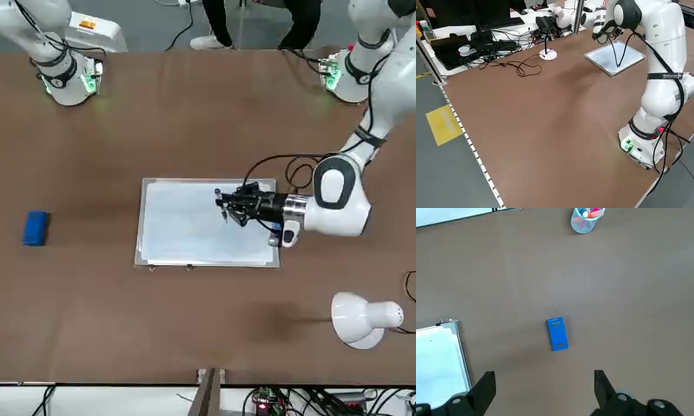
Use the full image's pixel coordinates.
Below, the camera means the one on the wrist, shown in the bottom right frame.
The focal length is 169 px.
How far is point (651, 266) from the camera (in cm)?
58.4
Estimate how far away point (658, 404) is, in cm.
8.9
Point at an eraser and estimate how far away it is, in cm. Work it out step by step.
Pixel: (557, 333)
Endpoints: (554, 317), (561, 350)
Size in pixels = √((561 − 554)² + (350 − 317)²) = 34 px
Real size ≈ 11.0 cm
Distance = focal length × real size ÷ size in pixels = 169 × 11.0 ÷ 34 = 54.7 cm
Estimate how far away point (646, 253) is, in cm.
58.1
